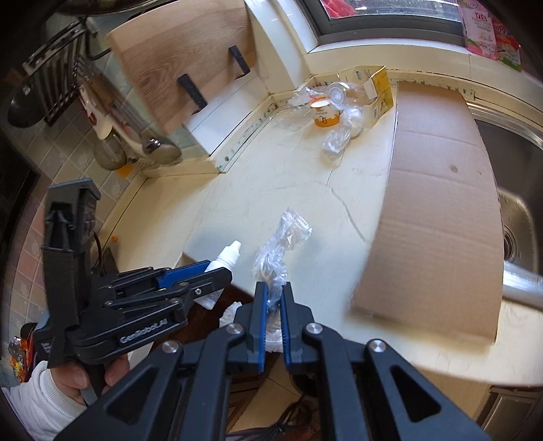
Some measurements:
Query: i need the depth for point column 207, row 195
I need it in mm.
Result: 401
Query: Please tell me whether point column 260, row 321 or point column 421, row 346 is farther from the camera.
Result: point column 421, row 346
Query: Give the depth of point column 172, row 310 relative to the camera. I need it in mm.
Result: 116
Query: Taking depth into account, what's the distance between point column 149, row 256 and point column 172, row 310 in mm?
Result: 347
